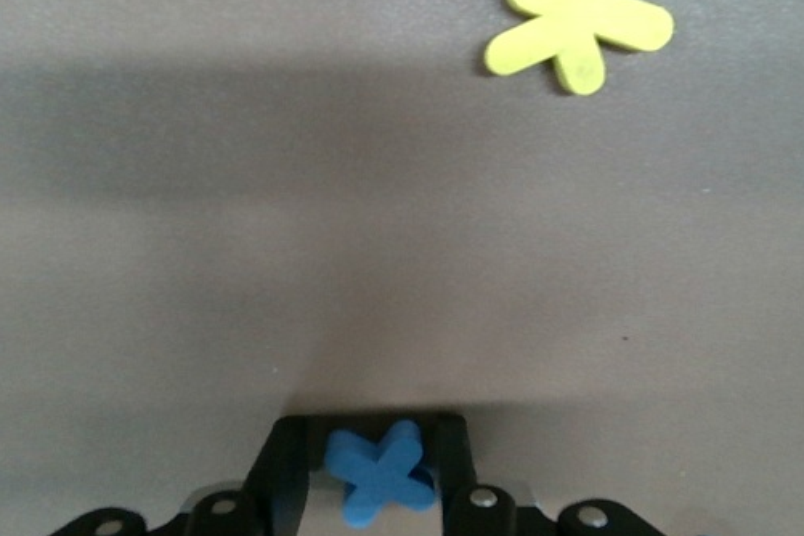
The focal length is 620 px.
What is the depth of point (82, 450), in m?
0.16
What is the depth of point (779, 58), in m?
0.13
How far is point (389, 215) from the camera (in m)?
0.14
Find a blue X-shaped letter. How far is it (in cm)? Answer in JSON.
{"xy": [381, 471], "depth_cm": 15.0}
